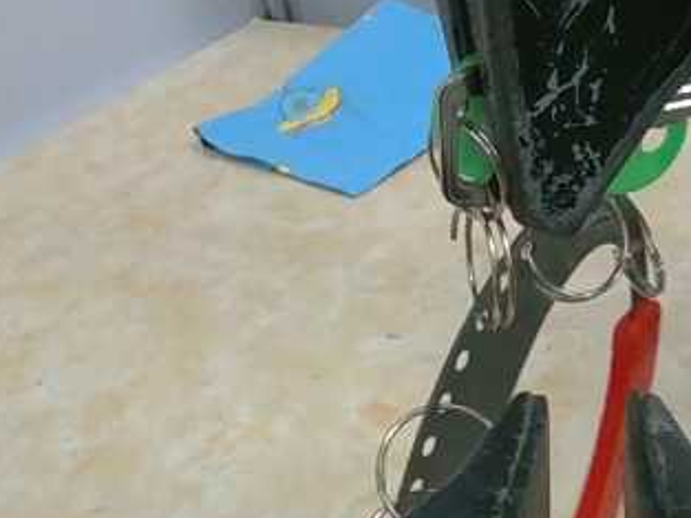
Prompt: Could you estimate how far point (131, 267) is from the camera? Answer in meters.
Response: Roughly 0.616 meters.

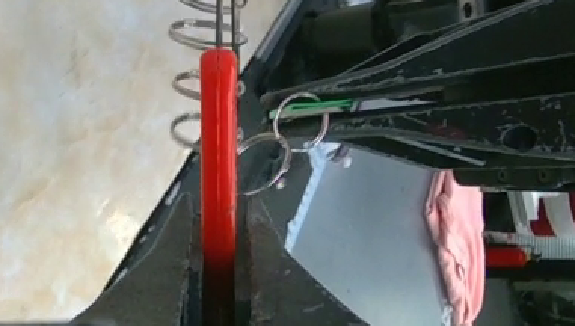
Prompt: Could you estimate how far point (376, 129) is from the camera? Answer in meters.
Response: Roughly 0.210 meters.

